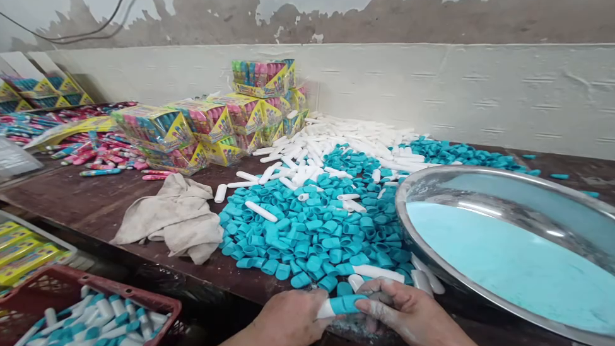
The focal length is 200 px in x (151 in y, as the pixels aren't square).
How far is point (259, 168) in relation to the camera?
2.067 feet

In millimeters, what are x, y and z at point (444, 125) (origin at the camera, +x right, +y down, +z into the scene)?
(540, -246, 868)

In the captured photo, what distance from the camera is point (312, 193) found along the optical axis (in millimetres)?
442

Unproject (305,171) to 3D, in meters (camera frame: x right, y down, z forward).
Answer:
(-0.009, -0.004, 0.564)

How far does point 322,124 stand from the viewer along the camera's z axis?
88.6 cm

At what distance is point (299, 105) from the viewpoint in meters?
0.845

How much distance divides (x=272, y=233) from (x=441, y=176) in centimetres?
39.9

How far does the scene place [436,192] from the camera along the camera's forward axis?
489mm

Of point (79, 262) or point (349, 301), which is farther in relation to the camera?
point (79, 262)

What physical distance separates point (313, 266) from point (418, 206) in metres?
0.288

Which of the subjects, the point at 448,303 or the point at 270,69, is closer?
the point at 448,303

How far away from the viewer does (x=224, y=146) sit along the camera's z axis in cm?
60.2

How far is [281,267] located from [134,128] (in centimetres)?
56.4

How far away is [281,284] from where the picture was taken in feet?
0.995

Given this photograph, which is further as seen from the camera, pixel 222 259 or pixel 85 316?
pixel 85 316

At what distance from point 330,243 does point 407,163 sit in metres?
0.461

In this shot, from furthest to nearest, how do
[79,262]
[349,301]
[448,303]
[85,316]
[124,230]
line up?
[79,262] > [85,316] > [124,230] > [448,303] > [349,301]

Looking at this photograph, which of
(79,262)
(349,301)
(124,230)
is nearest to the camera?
(349,301)

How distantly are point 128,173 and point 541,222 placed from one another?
106.8cm

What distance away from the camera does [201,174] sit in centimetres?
59.7

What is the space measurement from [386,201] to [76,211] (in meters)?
0.753

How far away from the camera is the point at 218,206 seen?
1.556 ft

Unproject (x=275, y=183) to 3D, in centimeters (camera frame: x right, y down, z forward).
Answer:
(-8.5, 4.0, 51.7)
